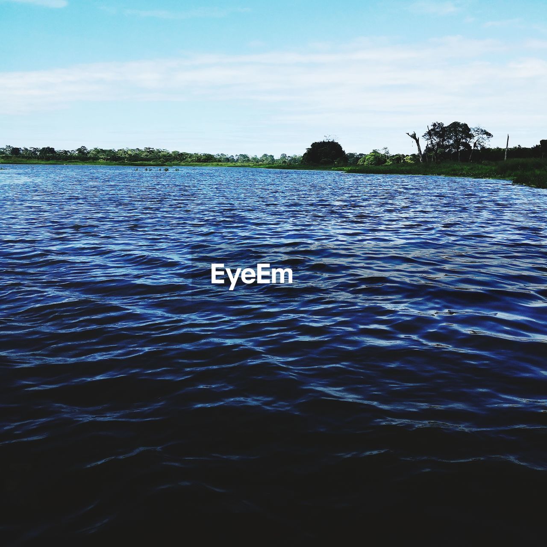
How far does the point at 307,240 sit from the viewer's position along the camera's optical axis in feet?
61.3

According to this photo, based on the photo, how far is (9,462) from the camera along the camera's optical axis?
480 centimetres

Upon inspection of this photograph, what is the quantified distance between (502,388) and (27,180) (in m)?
77.8

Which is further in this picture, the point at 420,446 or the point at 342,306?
the point at 342,306

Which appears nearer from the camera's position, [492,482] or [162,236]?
[492,482]

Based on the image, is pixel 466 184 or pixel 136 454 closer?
pixel 136 454

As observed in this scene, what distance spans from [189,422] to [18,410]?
237 cm

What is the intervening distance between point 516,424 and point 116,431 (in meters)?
5.00

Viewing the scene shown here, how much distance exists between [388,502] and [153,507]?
90.5 inches

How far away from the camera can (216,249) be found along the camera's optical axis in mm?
16906

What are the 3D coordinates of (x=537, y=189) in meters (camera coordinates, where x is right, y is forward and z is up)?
(29.84, 48.72, 9.43)

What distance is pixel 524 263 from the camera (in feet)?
47.5

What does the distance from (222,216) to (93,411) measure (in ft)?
76.0

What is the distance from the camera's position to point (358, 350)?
25.1 feet

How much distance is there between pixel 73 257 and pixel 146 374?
979cm

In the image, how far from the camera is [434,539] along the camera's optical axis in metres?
3.82

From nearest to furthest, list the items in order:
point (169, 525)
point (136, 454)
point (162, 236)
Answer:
point (169, 525) → point (136, 454) → point (162, 236)

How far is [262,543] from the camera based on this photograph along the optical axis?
3.78 metres

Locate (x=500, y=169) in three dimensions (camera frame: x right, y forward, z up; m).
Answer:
(38.38, 73.06, 17.55)

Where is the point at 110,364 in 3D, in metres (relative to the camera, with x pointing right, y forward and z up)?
(-2.66, 7.05, -1.48)

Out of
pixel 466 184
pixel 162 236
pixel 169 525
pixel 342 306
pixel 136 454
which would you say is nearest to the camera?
pixel 169 525

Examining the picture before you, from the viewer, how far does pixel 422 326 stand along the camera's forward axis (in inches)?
347

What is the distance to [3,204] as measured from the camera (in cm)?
3297
